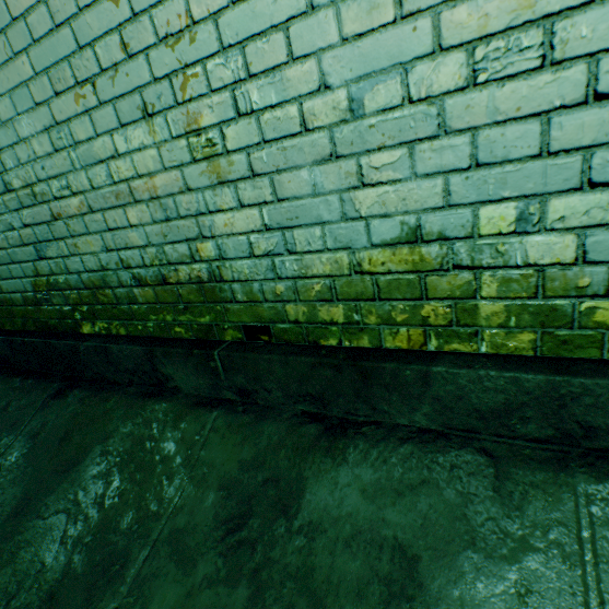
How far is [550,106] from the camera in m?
0.78

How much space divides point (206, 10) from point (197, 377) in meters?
1.35

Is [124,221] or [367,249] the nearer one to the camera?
[367,249]

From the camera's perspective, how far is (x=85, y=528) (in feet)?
4.50

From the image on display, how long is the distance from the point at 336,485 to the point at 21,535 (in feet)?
4.38

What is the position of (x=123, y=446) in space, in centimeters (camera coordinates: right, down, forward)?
(-80, 63, 160)

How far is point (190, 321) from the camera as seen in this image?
1668 millimetres

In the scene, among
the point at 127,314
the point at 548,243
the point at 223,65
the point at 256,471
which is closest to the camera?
the point at 548,243

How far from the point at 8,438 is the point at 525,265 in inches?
102

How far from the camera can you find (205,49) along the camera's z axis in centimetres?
112

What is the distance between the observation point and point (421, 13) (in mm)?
827

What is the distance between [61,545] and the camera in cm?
136

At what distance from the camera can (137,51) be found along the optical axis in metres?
1.23

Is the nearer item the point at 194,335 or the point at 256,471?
the point at 256,471

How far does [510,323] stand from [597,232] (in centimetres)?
31

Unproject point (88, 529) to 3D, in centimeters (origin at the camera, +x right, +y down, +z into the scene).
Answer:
(-82, 85, 137)

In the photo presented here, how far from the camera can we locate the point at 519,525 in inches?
33.9

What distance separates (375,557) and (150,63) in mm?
1703

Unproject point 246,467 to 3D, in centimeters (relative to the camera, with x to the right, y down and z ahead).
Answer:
(-21, 59, 128)

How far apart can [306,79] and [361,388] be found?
0.98m

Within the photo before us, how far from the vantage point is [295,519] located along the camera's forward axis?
3.60 feet

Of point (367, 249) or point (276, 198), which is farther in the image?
point (276, 198)

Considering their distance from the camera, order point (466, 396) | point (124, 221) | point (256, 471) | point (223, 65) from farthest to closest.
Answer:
1. point (124, 221)
2. point (256, 471)
3. point (223, 65)
4. point (466, 396)
